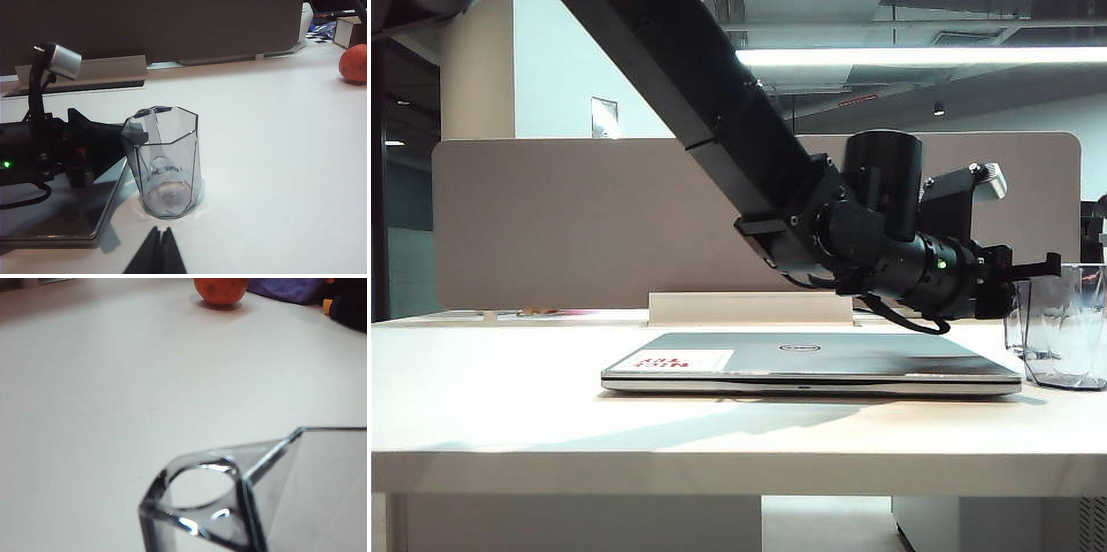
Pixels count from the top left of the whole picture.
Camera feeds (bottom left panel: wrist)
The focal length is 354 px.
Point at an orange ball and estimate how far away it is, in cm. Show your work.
Position in the image: (220, 280)
Edge pixels: (193, 281), (247, 281)
Size in pixels = 247 - 193 = 54 px
Real size ~ 7.6 cm
Distance from the camera = focal length * real size / size in pixels = 354 * 7.6 / 54 = 49.8 cm
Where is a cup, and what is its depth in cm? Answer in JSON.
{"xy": [350, 522], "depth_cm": 22.3}
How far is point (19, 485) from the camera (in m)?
0.216
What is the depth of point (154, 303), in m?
0.509
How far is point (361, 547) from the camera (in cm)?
20.8
